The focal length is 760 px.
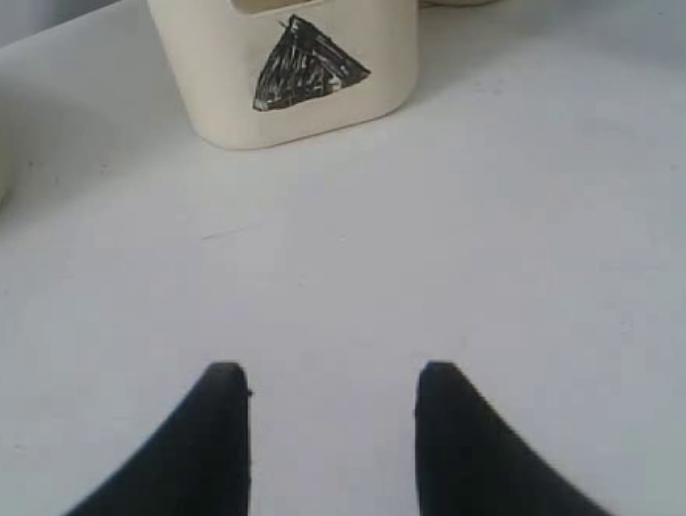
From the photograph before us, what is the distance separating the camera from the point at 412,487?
0.940 ft

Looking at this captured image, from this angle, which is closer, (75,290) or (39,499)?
(39,499)

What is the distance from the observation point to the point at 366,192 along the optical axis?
43.5 cm

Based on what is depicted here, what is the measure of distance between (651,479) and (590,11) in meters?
0.417

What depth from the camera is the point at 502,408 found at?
0.330 feet

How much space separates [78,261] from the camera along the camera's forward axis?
0.424 m

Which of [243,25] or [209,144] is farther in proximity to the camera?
[209,144]

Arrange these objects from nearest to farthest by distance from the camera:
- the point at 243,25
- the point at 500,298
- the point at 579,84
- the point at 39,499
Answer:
the point at 39,499 → the point at 500,298 → the point at 243,25 → the point at 579,84

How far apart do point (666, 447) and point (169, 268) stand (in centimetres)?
24.9

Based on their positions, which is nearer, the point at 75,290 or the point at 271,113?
the point at 75,290

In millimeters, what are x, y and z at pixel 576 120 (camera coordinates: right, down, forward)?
(141, -84, 463)

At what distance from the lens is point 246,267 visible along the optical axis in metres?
0.398

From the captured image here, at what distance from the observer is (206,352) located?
35.4cm

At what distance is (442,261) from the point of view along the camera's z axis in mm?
380

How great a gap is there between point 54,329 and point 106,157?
6.61 inches

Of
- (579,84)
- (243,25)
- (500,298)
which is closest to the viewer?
(500,298)

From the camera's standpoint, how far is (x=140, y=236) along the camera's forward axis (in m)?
0.434

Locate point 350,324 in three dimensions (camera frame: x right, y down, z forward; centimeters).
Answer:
(0.4, 3.1, 35.4)

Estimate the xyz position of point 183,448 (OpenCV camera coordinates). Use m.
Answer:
(-0.020, 0.024, 0.098)

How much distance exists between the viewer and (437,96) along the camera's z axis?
0.514m

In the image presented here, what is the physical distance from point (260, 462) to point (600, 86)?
333 millimetres

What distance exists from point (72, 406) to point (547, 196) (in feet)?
0.847

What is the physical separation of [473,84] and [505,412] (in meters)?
0.448
